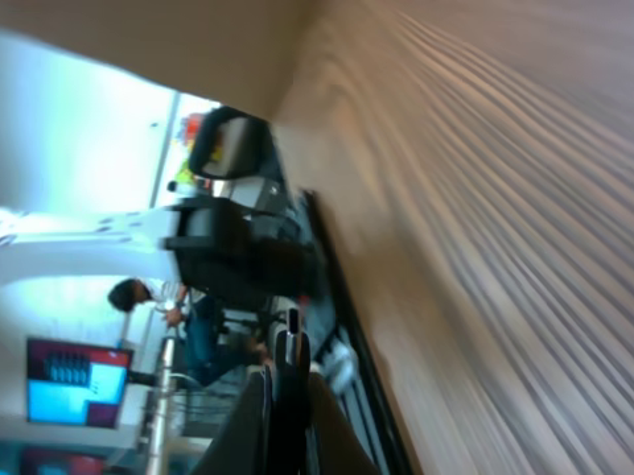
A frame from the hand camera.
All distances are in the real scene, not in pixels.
Measure the straight-line distance from pixel 56,362 to pixel 622,269.
166 cm

Report the depth value at pixel 56,362.
142 cm

Tell me the distance from the viewpoint to pixel 558,430.
20 cm

Judging by depth only, is pixel 470,417 nearer to the viewer than pixel 622,269? Yes or no?
No

Of pixel 213,131 and pixel 42,317, which one is farther from the camera?
Pixel 42,317

